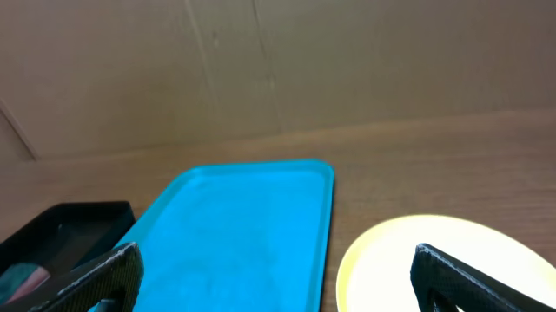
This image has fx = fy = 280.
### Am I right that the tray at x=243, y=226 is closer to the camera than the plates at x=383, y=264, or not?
No

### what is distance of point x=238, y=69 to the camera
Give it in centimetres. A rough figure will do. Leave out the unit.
61

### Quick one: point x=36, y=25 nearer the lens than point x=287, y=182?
No

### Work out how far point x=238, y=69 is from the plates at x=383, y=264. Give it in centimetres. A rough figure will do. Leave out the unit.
48

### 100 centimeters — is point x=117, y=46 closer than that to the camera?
Yes

